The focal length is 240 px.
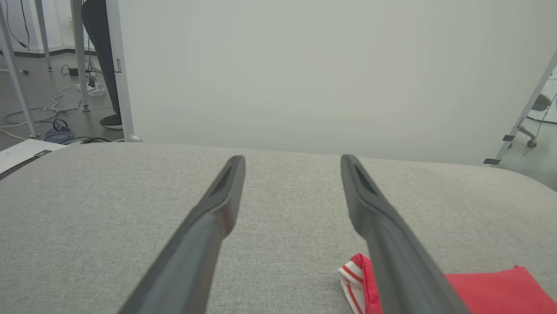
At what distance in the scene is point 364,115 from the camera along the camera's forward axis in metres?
0.705

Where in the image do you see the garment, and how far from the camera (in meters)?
(502, 299), 0.240 meters

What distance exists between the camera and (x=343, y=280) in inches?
9.40

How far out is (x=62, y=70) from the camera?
203.2 cm

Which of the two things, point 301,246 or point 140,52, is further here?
point 140,52

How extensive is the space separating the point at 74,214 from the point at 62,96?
181.8 cm

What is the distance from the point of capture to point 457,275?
0.263 m

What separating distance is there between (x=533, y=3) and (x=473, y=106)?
0.294 metres

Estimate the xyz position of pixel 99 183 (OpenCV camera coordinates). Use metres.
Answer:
(-0.248, 0.037, 0.335)

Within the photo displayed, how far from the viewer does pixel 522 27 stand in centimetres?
59.3

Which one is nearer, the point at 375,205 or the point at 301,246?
the point at 375,205

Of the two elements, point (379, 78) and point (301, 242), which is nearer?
point (301, 242)

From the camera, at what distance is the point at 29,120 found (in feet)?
3.512

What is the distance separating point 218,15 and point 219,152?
34.0cm

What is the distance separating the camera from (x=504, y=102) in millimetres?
704

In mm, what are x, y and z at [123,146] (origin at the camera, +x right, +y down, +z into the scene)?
(-286, -21, 447)

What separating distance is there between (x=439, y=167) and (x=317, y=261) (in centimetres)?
43.7

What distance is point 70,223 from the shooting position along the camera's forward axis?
0.890ft
